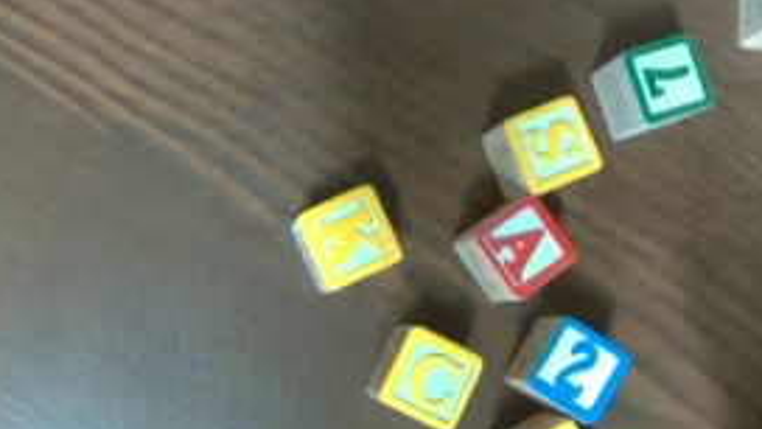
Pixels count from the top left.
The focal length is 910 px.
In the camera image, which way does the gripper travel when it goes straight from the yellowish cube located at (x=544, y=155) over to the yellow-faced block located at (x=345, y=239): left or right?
left
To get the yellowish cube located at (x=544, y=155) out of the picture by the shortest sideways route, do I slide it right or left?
right
